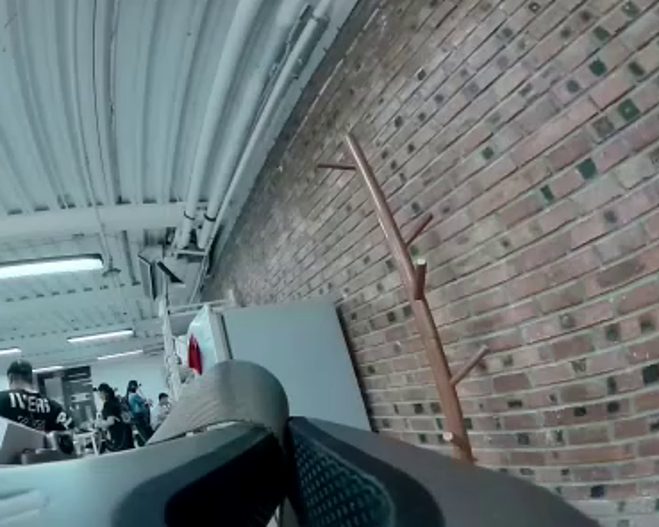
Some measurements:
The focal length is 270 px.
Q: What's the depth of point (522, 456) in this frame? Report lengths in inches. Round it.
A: 23
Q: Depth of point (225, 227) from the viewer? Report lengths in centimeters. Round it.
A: 250
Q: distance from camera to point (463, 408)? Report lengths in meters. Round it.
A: 0.74
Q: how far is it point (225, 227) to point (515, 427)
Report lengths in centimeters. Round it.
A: 257
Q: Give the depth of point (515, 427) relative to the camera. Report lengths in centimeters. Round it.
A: 61
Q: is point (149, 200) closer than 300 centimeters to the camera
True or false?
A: True
